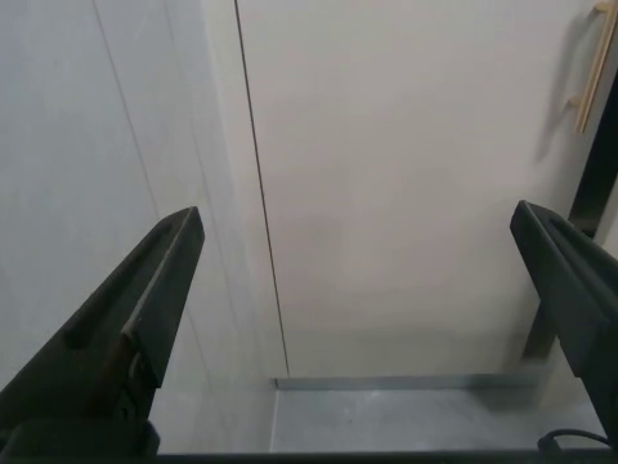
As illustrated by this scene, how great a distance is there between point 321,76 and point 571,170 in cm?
32.8

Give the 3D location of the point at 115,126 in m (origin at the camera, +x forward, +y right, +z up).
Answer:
(0.240, -0.108, 0.059)

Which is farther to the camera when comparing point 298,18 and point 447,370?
point 447,370

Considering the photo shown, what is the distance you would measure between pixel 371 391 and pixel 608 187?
1.729ft

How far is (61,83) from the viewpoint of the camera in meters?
0.195

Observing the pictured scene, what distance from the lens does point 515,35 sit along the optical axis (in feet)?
1.384

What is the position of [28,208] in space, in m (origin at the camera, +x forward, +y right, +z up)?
(0.175, -0.113, 0.010)

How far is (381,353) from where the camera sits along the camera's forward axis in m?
0.698

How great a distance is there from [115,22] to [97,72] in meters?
0.040

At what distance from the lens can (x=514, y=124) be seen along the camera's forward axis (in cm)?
47.4

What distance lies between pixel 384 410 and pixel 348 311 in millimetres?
255

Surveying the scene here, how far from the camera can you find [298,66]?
0.444 metres

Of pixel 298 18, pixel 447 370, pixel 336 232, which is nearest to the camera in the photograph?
pixel 298 18

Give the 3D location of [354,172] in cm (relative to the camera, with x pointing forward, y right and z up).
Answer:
(51.1, 5.6, 7.3)

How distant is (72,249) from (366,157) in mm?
361

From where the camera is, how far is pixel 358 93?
1.504 feet

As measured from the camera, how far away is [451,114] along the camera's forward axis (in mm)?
468

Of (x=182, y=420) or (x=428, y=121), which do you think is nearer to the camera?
(x=182, y=420)

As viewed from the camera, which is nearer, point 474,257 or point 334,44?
point 334,44

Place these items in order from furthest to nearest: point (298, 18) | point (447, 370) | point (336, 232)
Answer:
point (447, 370) → point (336, 232) → point (298, 18)

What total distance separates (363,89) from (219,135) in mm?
163

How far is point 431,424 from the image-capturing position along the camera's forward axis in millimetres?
744

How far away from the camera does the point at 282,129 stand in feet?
1.582
